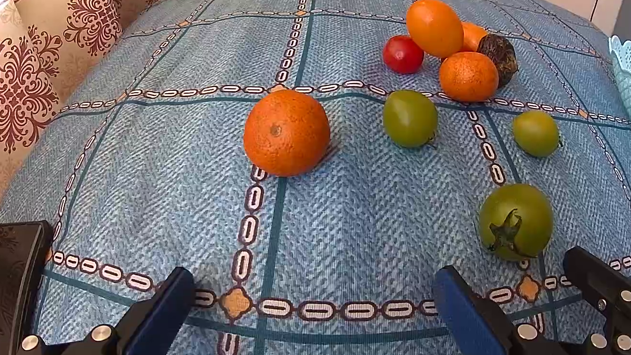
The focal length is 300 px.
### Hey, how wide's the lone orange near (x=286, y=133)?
3.8 centimetres

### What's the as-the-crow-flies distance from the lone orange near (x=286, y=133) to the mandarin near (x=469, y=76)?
11.8 centimetres

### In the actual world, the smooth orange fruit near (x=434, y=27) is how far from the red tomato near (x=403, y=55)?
3.3 centimetres

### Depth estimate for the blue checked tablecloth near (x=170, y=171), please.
14.7 centimetres

